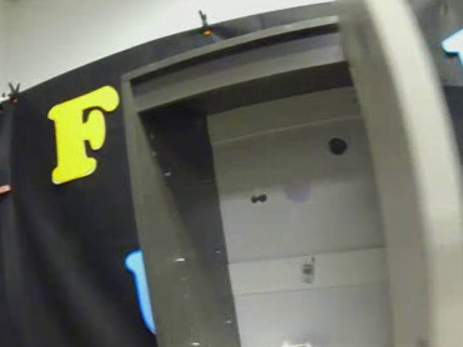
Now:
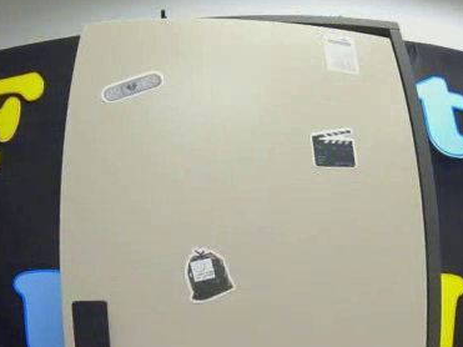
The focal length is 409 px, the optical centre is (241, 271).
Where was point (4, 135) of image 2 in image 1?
[95, 143]
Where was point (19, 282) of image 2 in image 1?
[129, 262]
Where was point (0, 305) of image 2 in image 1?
[118, 283]
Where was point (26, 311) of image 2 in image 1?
[142, 285]
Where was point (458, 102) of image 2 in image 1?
out of view
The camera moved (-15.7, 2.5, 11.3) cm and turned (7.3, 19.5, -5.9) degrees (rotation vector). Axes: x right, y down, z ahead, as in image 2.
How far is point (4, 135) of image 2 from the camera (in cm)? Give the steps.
In image 1: (95, 143)
Lens distortion: too large to triangulate
Estimated depth ≈ 84.9 cm
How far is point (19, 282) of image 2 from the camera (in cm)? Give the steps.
In image 1: (129, 262)
Lens distortion: too large to triangulate
Estimated depth ≈ 83.6 cm
